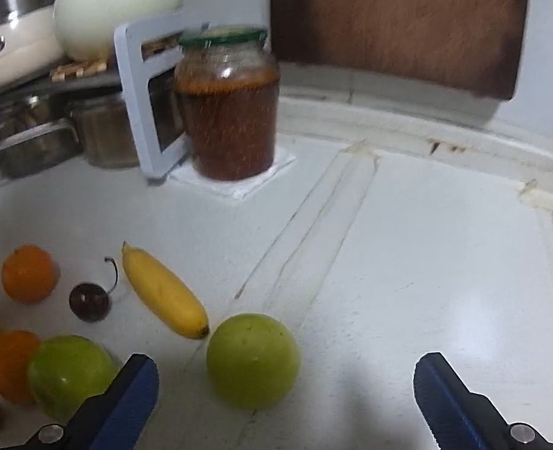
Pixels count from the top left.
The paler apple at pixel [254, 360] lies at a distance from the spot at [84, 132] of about 36.3 centimetres.
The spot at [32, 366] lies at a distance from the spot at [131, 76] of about 24.5 centimetres.
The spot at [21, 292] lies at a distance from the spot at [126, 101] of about 18.7 centimetres.
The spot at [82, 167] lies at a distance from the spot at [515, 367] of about 50.7 centimetres.
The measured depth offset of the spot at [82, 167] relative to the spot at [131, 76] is 14.8 centimetres.
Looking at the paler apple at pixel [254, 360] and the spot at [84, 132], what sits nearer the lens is the paler apple at pixel [254, 360].
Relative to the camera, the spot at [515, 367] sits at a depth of 18.4 centimetres.
